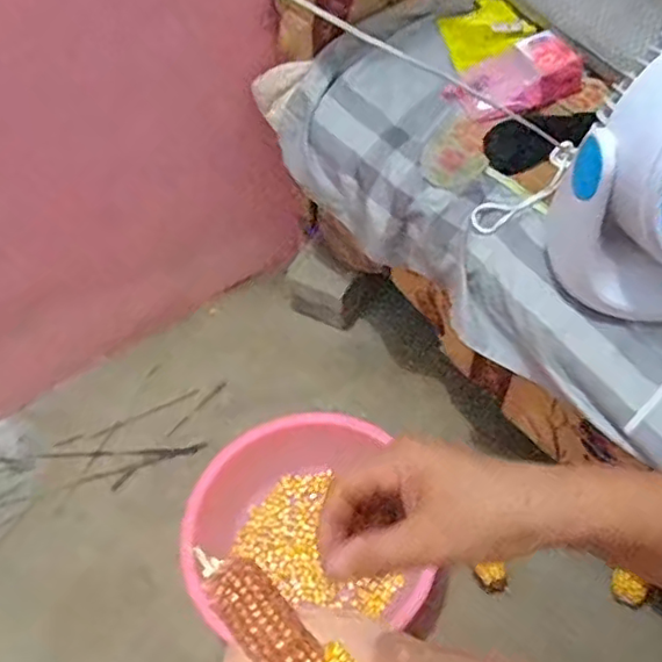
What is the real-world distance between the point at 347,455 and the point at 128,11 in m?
0.614

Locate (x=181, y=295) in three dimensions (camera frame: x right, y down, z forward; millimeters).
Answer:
(-256, -58, 1184)

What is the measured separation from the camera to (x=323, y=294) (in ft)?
3.712

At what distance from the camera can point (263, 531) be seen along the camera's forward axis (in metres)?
0.957

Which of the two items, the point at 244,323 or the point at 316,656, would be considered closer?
the point at 316,656

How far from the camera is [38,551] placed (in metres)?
1.000

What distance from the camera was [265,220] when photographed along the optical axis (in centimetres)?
110.9

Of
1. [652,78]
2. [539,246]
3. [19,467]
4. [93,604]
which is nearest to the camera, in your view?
[652,78]

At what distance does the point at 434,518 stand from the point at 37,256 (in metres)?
0.876

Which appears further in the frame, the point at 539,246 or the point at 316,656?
the point at 539,246

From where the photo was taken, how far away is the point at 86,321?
115.7 centimetres

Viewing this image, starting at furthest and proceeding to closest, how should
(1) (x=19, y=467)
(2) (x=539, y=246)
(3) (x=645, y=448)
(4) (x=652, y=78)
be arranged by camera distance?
(1) (x=19, y=467)
(2) (x=539, y=246)
(3) (x=645, y=448)
(4) (x=652, y=78)

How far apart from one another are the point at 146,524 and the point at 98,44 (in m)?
0.653

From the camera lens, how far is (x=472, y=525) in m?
0.338

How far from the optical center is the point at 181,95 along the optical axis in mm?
927

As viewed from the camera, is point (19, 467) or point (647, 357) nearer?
point (647, 357)

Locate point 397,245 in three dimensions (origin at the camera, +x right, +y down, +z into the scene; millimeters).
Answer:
(85, -104, 848)

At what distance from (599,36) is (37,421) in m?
1.029

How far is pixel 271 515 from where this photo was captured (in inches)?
38.12

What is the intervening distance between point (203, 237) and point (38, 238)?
24.3 cm

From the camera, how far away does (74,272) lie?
1.086 metres

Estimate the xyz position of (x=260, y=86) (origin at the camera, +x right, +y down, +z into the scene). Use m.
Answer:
(-0.093, -0.326, 0.934)

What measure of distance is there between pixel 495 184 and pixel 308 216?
0.368m
